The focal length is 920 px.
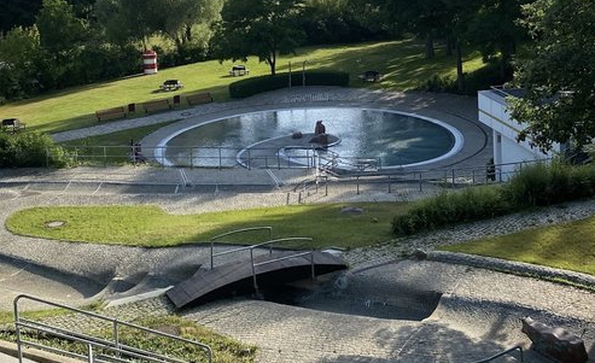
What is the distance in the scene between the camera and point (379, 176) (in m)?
36.5

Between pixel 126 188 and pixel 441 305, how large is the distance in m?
17.5

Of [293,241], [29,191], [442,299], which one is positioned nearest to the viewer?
[442,299]

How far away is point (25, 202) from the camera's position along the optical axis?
1210 inches

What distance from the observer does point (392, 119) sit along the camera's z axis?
5129cm

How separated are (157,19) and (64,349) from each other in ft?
188

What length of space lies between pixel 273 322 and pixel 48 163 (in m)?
21.1

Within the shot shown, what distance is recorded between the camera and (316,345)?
16473 millimetres

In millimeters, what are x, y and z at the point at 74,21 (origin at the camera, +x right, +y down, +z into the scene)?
(-16745, -12036, 68783)

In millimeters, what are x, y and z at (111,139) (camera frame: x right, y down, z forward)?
(-9686, -2201, 47707)

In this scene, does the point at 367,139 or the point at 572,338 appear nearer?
the point at 572,338

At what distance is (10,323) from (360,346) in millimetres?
6851

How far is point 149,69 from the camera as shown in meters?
71.2

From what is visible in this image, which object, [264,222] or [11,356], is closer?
[11,356]

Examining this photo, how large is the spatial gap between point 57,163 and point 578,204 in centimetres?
2088

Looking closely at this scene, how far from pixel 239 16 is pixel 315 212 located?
33.4 metres

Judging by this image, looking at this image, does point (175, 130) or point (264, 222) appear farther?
point (175, 130)

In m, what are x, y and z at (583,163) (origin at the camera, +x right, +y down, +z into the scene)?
(9.06, -0.57, 29.00)

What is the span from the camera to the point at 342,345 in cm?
1643

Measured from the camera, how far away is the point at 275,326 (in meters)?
17.7

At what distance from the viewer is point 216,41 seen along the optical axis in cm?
6371

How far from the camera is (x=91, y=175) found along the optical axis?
116 ft

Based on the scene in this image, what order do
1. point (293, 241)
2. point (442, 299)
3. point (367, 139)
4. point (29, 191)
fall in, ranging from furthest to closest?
1. point (367, 139)
2. point (29, 191)
3. point (293, 241)
4. point (442, 299)
